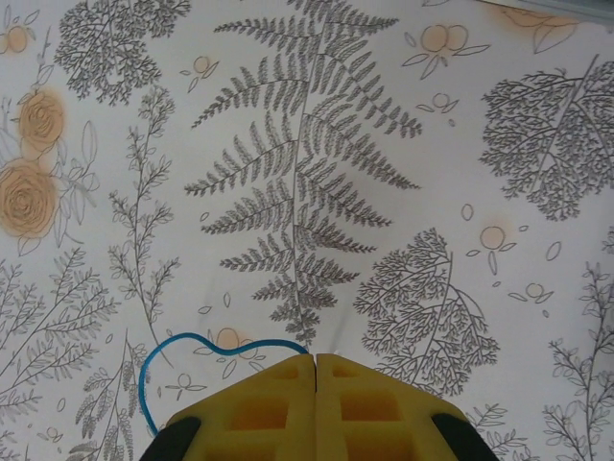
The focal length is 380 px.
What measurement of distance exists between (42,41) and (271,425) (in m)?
0.21

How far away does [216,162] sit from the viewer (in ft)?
0.55

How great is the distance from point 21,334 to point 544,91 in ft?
0.88

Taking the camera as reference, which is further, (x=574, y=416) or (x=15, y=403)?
(x=15, y=403)

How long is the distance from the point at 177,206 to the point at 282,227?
51 millimetres

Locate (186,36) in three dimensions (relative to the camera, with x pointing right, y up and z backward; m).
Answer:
(-0.056, 0.087, -0.167)

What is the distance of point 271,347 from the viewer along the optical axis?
6.54 inches

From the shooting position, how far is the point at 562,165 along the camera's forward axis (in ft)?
0.46

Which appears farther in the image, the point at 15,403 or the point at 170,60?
the point at 15,403

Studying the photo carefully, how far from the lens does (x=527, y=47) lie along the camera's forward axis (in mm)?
139

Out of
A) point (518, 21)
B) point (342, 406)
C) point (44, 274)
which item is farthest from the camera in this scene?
point (44, 274)

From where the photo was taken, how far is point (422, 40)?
147mm

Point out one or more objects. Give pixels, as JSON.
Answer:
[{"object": "blue cable", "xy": [144, 369]}]

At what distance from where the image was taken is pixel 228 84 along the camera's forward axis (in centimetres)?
16.4

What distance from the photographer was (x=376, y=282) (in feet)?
0.51

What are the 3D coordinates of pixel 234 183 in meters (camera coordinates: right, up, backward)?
(-0.033, 0.020, -0.166)

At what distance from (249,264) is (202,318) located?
3.5 cm

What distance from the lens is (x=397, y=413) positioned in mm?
67
